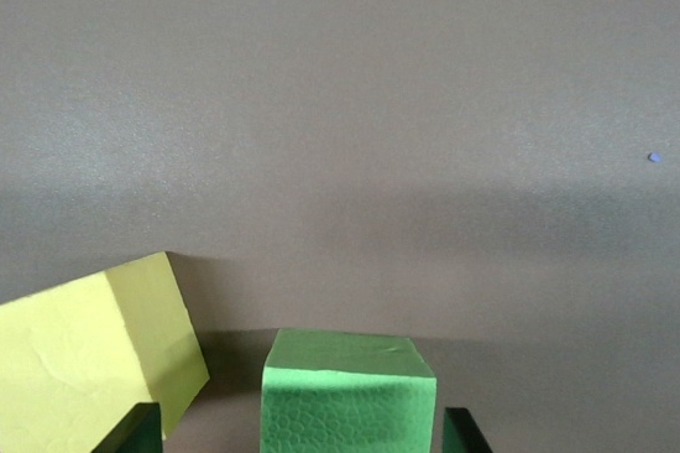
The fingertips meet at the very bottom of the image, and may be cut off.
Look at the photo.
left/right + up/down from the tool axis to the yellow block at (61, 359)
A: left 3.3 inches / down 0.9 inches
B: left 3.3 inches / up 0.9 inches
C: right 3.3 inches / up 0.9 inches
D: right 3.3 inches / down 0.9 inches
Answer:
B: left 3.3 inches / up 0.9 inches
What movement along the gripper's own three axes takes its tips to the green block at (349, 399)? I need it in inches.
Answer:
Right 0.6 inches / up 0.4 inches / forward 0.1 inches
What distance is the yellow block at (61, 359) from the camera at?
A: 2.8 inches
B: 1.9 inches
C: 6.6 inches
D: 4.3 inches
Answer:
C: 6.6 inches
